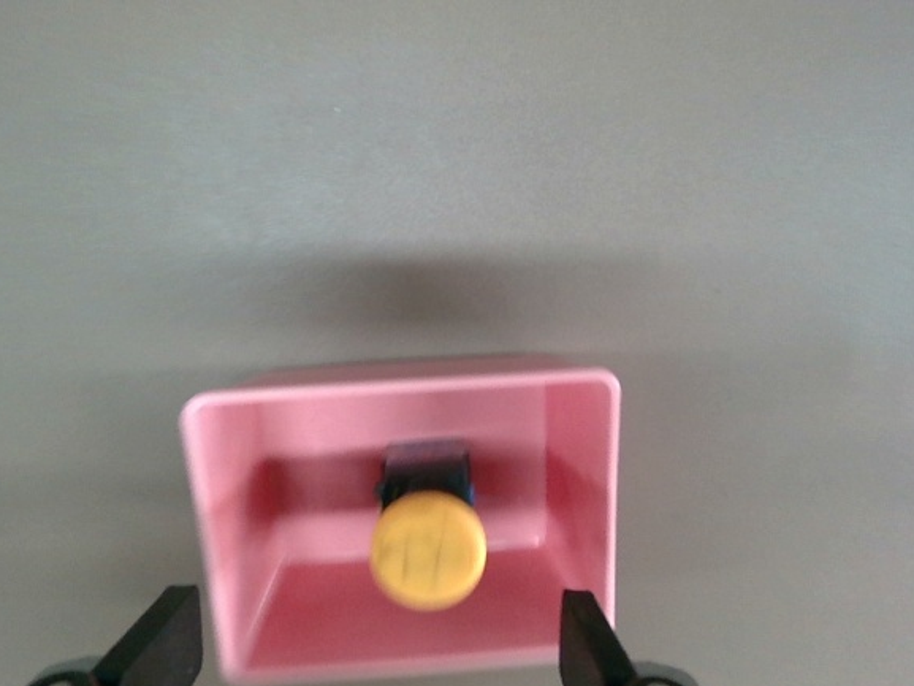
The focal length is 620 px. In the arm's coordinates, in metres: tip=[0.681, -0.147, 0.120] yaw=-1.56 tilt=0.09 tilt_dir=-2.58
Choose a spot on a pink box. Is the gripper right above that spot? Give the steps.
Pink box: pixel (284, 452)
Going straight down, the gripper lands at: (387, 538)
Gap right in the picture ~ -0.046 m
Gap up in the picture ~ 0.006 m
Picture right, in the arm's axes = (cos(yaw), sin(yaw)) = (cos(-1.56), sin(-1.56)) = (0.011, -1.000)
Picture up, in the arm's axes = (-sin(yaw), cos(yaw)) = (1.000, 0.011)
Move = gap right * picture right + gap up * picture up = -0.046 * (0.011, -1.000) + 0.006 * (1.000, 0.011) = (0.005, 0.046) m
Target = tip + move = (0.681, -0.147) + (0.005, 0.046) = (0.686, -0.101) m
Distance to move = sqrt(0.005**2 + 0.046**2) = 0.046 m
Lined up (within 0.02 m)? 0.046 >= 0.02, so no
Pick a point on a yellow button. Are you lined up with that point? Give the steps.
Yellow button: pixel (428, 553)
Going straight down, the gripper lands at: (387, 538)
Gap right in the picture ~ 0.014 m
Gap up in the picture ~ -0.005 m
Picture right, in the arm's axes = (cos(yaw), sin(yaw)) = (cos(-1.56), sin(-1.56)) = (0.011, -1.000)
Picture up, in the arm's axes = (-sin(yaw), cos(yaw)) = (1.000, 0.011)
Move = gap right * picture right + gap up * picture up = 0.014 * (0.011, -1.000) + (-0.005) * (1.000, 0.011) = (-0.005, -0.014) m
Target = tip + move = (0.681, -0.147) + (-0.005, -0.014) = (0.676, -0.161) m
Distance to move = sqrt((-0.005)**2 + (-0.014)**2) = 0.015 m
Lined up (within 0.02 m)? 0.015 < 0.02, so yes
